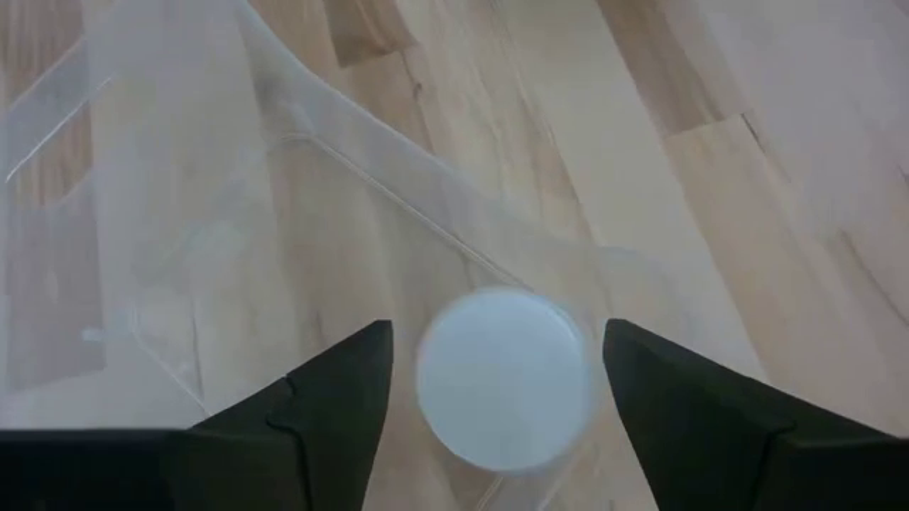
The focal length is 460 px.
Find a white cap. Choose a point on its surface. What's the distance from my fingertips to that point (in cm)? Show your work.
Where the fingertips would meet: pixel (500, 336), depth ~ 10.9 cm
White cap: pixel (503, 364), depth ~ 11.8 cm
Forward = object depth - fingertip depth = 11.8 - 10.9 = 0.9 cm
Right of the fingertips ~ 0.2 cm
Down from the fingertips ~ 0.9 cm
Distance = sqrt(forward**2 + right**2 + down**2) = sqrt(0.9**2 + 0.2**2 + 0.9**2) = 1.3 cm
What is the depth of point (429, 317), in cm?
19.3
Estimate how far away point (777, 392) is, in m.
0.069
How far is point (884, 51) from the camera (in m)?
0.207
